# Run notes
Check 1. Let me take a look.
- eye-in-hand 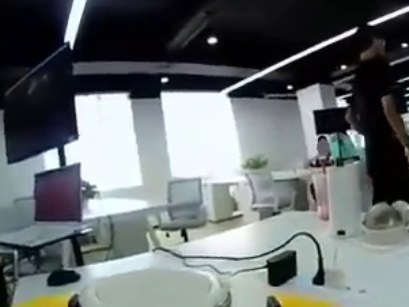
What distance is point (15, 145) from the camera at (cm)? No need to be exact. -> I'd say 109 centimeters.
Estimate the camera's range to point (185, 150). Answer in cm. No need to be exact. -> It's about 535 centimeters away.
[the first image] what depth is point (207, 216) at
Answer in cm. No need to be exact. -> Approximately 338 centimeters.
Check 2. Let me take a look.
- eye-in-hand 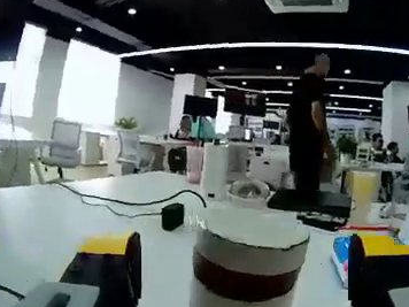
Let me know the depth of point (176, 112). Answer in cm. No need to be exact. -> 616 centimeters, roughly.
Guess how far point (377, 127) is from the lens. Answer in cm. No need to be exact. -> Roughly 465 centimeters.
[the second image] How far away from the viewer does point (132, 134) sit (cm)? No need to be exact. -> Around 366 centimeters.
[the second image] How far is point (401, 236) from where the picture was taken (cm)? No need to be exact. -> It's roughly 39 centimeters from the lens.
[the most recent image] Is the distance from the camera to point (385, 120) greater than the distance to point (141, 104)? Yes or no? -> No.
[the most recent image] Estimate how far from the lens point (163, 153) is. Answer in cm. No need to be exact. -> Looks like 405 centimeters.
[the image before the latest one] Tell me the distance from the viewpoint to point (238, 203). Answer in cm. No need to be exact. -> The camera is 479 centimeters from point (238, 203).
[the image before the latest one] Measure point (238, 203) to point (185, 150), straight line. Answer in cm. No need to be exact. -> My estimate is 141 centimeters.
